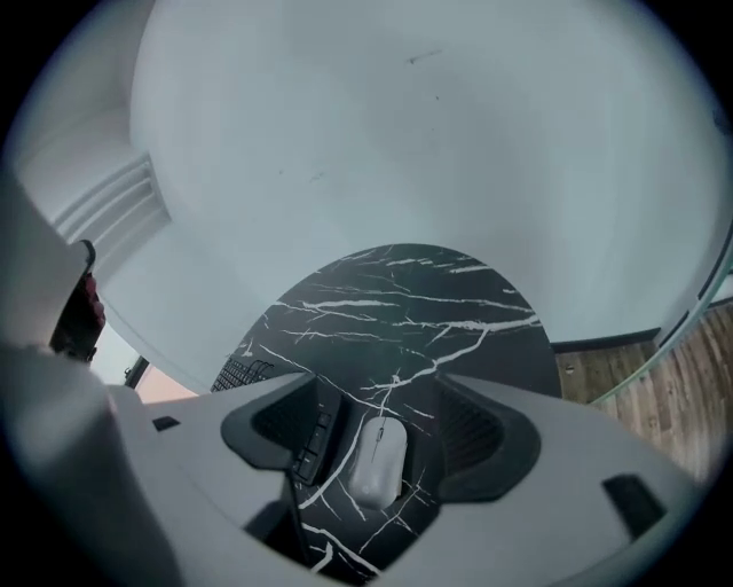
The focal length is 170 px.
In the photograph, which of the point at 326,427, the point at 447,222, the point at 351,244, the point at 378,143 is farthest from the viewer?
the point at 351,244

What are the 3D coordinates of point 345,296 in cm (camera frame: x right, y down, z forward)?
(-6.3, 1.2, 44.7)

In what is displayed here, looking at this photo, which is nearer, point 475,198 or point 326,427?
point 326,427

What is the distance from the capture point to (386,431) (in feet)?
0.562

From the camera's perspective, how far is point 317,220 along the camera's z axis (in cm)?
56.9

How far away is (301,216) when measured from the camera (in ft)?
1.891

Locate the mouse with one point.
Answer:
(378, 460)

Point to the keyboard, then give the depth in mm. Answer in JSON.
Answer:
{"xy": [247, 373], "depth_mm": 346}

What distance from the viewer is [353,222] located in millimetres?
532

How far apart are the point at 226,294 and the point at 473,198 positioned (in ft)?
4.689

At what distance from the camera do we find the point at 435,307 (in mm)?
301

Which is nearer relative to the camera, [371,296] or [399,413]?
[399,413]

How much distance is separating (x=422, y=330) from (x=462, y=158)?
38.4cm

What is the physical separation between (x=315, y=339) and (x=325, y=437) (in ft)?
0.710

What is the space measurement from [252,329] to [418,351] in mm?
592

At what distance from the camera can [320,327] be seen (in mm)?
404

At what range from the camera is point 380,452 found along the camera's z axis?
0.505 ft

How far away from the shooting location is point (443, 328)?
26.5 centimetres

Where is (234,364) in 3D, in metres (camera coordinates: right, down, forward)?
(-0.383, 0.205, 0.397)
